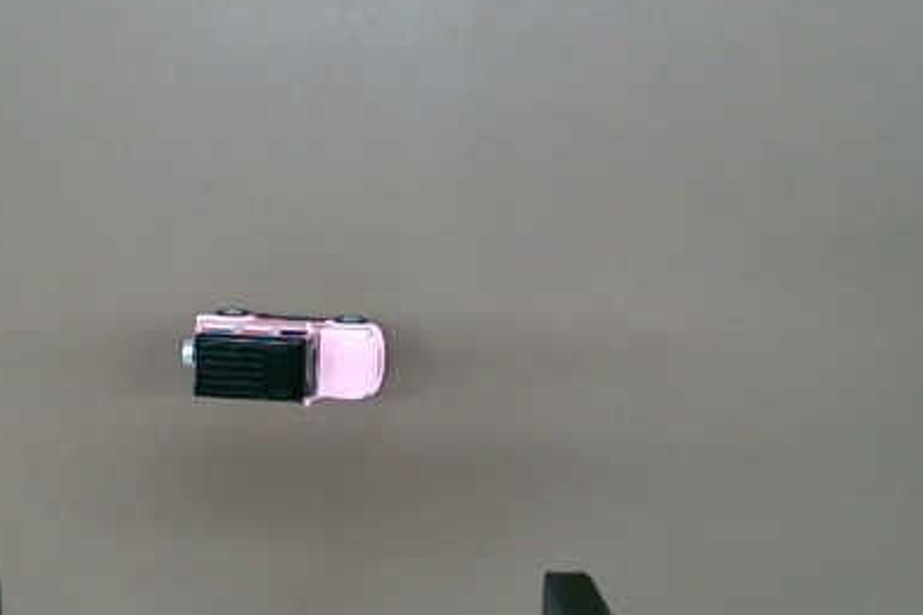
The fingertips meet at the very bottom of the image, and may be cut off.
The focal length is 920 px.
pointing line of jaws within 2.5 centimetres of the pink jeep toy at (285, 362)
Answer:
No.
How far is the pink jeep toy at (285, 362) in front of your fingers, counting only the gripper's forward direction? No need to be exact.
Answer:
41 centimetres.
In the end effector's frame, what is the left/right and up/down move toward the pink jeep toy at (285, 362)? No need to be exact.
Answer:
2 centimetres to the left, 5 centimetres down.
